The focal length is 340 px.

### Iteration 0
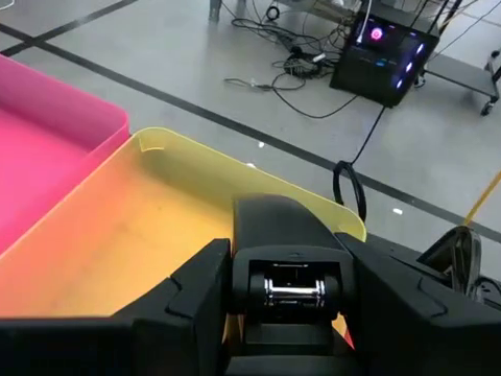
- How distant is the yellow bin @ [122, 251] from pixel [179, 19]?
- Around 2.75 m.

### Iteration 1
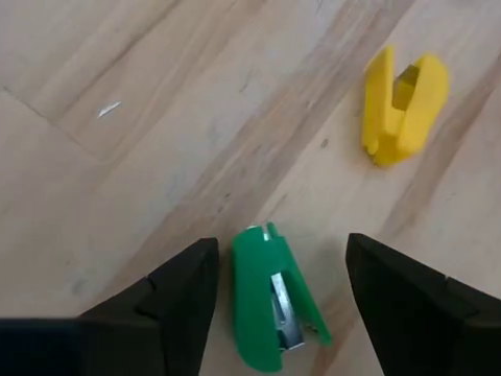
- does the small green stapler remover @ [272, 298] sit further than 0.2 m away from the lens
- No.
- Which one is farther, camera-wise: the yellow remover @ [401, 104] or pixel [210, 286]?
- The yellow remover @ [401, 104].
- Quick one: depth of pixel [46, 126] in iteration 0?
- Around 0.33 m.

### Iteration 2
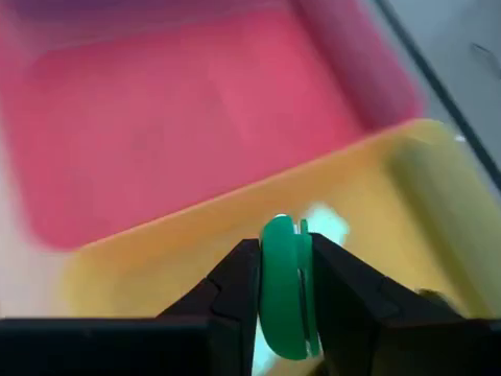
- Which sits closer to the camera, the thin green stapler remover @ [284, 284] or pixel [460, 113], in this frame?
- The thin green stapler remover @ [284, 284].
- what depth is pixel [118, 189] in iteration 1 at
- Around 0.11 m.
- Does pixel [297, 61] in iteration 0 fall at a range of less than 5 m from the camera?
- Yes.

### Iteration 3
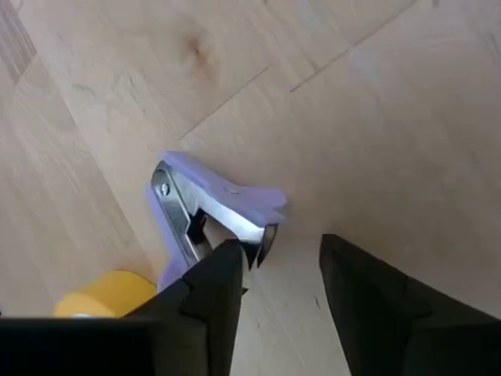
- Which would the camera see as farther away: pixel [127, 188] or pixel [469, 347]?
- Pixel [127, 188].

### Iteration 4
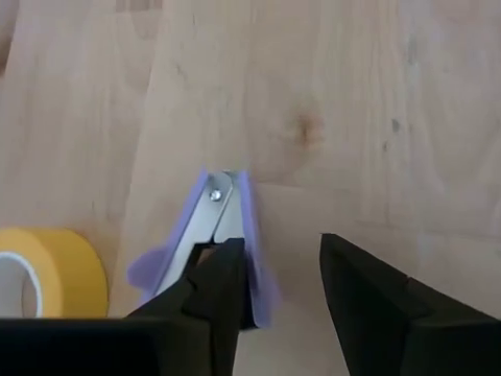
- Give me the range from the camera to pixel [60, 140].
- Around 0.16 m.
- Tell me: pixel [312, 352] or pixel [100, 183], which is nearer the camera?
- Pixel [312, 352].
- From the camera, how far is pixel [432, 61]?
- Around 0.12 m.
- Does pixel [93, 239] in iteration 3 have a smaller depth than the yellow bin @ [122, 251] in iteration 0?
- Yes.
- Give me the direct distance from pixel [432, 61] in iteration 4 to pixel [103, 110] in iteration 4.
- Around 0.14 m.
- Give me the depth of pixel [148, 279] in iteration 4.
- Around 0.14 m.
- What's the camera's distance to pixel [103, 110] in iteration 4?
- Around 0.15 m.
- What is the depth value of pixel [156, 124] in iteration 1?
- Around 0.11 m.
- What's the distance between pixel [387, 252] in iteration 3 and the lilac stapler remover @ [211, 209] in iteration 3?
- Around 0.06 m.
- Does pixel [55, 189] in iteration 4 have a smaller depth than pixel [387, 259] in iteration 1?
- No.
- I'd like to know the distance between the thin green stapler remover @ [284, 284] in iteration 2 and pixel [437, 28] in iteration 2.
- Around 2.10 m.
